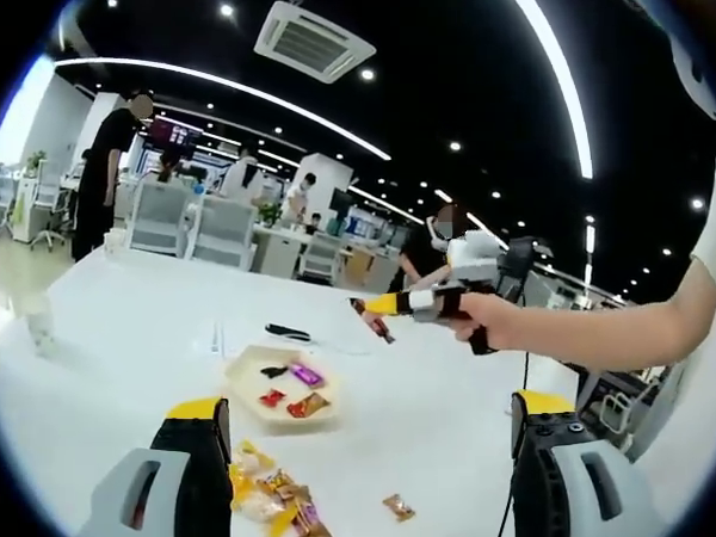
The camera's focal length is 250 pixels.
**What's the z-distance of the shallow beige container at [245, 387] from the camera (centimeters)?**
Approximately 35.9 centimeters

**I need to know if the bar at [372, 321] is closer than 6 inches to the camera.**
Nope

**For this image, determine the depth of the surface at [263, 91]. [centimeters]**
Approximately 279.0 centimeters

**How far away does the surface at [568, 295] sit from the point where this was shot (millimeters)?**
Approximately 4337 millimeters

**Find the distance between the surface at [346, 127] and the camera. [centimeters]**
Approximately 366.7 centimeters

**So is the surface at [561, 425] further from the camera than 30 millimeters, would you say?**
Yep

